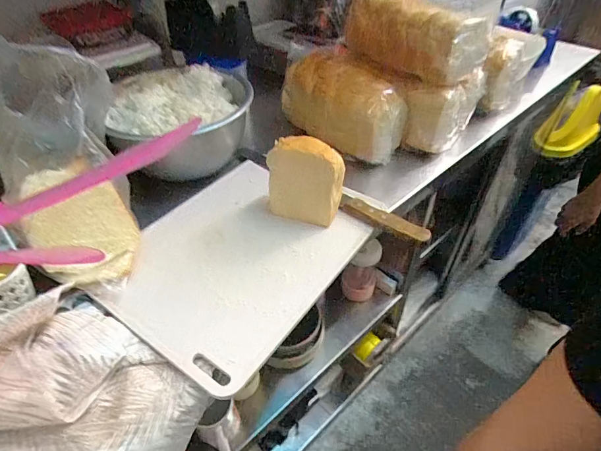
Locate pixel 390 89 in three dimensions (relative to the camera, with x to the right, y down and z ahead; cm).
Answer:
(14.4, -21.7, 61.1)

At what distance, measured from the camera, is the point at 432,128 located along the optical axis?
64.5cm

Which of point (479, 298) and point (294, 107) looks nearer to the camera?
point (294, 107)

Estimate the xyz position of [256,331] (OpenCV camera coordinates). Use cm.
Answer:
(-4.8, 11.6, 41.8)

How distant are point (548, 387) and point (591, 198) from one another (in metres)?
0.76

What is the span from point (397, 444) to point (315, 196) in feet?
3.17

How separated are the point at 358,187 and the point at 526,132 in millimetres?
768

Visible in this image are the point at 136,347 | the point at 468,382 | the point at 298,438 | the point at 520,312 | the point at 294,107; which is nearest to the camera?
the point at 136,347

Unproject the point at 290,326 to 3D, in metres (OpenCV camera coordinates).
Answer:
(-0.011, 0.112, 0.424)

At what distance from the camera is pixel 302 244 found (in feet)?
1.71

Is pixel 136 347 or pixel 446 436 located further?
pixel 446 436

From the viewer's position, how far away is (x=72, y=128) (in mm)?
433

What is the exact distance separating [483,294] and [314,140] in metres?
1.28

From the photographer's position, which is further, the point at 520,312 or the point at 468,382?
the point at 520,312

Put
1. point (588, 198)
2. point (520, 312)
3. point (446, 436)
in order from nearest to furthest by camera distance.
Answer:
point (588, 198) → point (446, 436) → point (520, 312)

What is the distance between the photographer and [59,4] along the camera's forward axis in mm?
546

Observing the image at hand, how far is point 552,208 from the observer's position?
66.51 inches

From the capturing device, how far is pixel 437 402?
1209 millimetres

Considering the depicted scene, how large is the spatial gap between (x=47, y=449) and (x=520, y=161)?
1.37 meters

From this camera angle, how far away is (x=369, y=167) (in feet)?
2.17

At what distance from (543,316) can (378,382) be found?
2.187 feet

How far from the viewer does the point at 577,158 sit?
4.196ft

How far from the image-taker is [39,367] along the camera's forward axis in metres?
0.36
